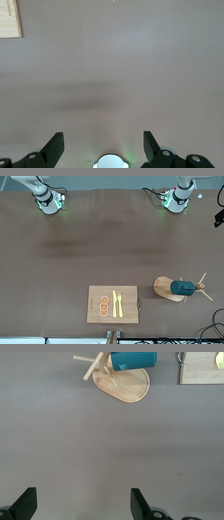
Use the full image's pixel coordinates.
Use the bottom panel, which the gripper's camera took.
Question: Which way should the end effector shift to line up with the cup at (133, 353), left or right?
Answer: right

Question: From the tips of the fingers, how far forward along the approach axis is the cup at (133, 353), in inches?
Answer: 8.1

